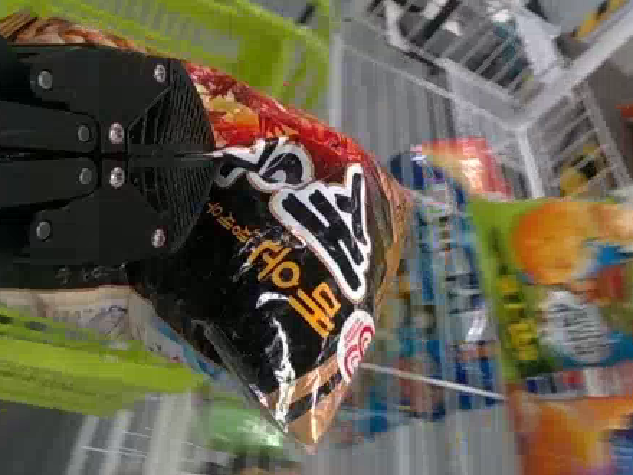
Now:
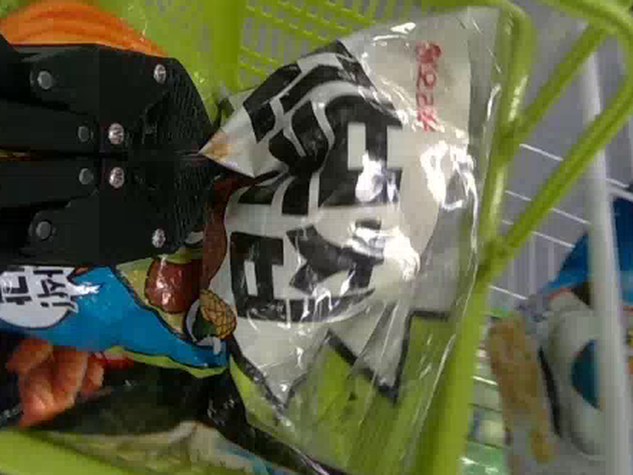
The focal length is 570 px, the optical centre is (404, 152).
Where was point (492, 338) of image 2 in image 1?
hidden
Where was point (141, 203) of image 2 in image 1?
on the gripper
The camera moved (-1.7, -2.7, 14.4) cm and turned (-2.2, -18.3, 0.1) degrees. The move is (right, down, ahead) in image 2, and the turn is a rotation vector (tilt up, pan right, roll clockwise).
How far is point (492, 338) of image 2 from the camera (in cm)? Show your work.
Match in image 1: hidden, so can't triangulate
Depth by eye ≈ 52.9 cm
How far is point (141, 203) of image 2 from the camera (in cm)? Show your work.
Match in image 1: it moves with the camera, so can't triangulate
Depth by eye ≈ 14.0 cm
